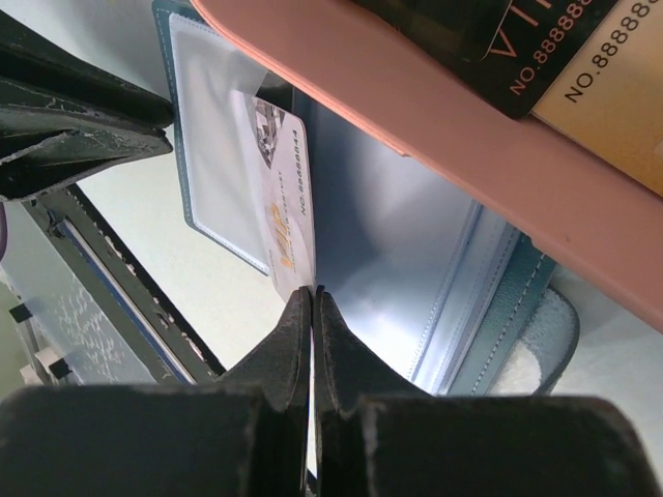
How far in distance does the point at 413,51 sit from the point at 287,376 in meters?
0.076

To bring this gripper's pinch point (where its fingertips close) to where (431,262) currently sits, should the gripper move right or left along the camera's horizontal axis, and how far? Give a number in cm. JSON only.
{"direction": "right", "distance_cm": 3.6}

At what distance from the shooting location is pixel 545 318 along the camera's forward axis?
0.124 metres

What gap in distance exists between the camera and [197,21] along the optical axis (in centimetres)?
14.7

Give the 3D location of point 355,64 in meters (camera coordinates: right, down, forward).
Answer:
(0.005, -0.038, 0.092)

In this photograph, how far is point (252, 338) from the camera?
245 millimetres

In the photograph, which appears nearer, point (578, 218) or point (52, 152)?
point (578, 218)

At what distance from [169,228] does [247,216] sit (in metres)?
0.090

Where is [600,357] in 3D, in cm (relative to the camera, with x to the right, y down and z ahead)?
(7.1, 2.9, 11.9)

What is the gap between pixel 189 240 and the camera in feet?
0.799

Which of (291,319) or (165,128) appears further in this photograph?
(165,128)

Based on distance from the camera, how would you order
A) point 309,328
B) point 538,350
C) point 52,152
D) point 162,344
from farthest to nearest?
1. point 162,344
2. point 52,152
3. point 538,350
4. point 309,328

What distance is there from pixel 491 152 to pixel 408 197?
0.047 m

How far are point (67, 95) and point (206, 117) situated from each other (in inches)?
2.27

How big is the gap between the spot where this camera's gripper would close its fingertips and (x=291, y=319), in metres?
0.036

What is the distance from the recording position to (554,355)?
127 mm

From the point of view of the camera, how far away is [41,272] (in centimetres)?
52.7

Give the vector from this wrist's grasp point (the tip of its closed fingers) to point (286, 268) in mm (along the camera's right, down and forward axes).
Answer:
(-10, -9, 16)

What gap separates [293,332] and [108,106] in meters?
0.134

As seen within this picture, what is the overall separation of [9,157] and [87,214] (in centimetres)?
16.7

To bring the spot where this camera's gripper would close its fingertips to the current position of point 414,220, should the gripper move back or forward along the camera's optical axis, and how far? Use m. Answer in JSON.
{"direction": "back", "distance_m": 0.019}

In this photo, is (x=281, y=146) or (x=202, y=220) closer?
(x=281, y=146)

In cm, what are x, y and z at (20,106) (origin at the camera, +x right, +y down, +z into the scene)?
(-11.2, -5.1, 15.5)

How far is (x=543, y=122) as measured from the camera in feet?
0.314

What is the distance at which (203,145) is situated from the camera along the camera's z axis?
179 millimetres

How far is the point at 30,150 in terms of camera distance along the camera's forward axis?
17.5 cm

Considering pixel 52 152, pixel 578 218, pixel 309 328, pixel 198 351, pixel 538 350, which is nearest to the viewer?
pixel 578 218
